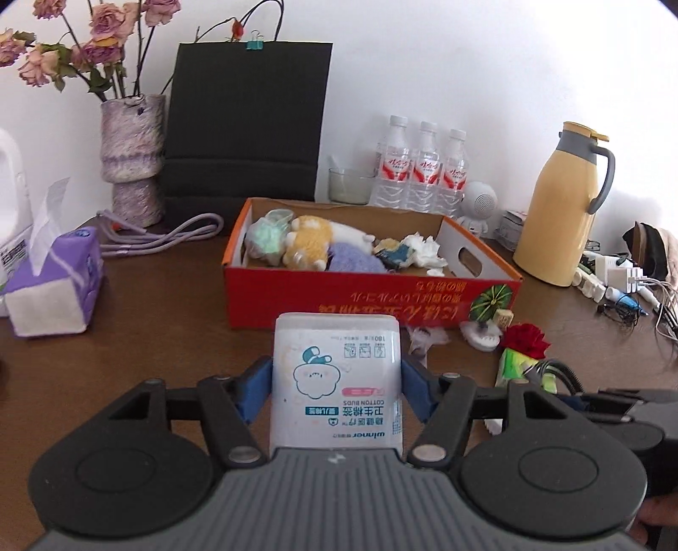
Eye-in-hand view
> quick q: the surface at (151, 323) under 600 mm from the cam? Write 1 for yes and 0 for no.
1
> So how far is the plain white wall seen at (466, 64) from the tall yellow thermos jug seen at (559, 211)? I need it in millimeters. Leave out the unit.
346
> Of the surface at (322, 351) and the surface at (98, 184), which lies nearer to the camera?
surface at (322, 351)
> Which is farther from the spot the photo was taken from, the surface at (352, 164) or the tall yellow thermos jug seen at (559, 211)?
surface at (352, 164)
> Tell me which of the surface at (399, 15) and the surface at (465, 140) sits nearer to the lens.
surface at (399, 15)
